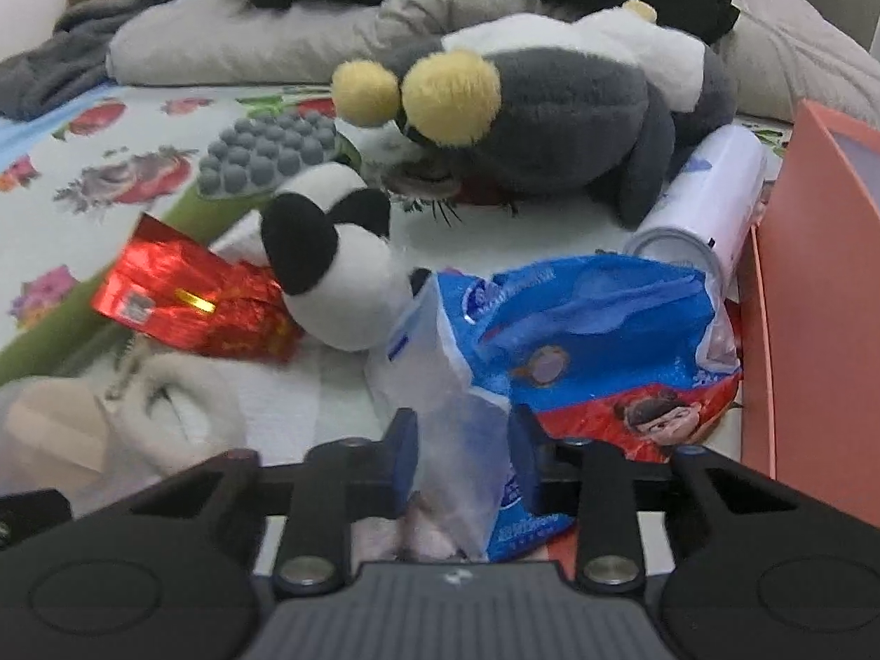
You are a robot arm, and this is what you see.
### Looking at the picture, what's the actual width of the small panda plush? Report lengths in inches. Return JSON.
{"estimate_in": 2.7}

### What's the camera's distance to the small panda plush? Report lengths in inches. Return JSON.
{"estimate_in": 7.6}

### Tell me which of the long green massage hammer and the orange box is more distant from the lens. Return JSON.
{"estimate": "long green massage hammer"}

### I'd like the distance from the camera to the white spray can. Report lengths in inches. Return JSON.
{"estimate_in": 9.9}

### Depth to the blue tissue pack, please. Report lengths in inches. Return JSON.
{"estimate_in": 7.2}

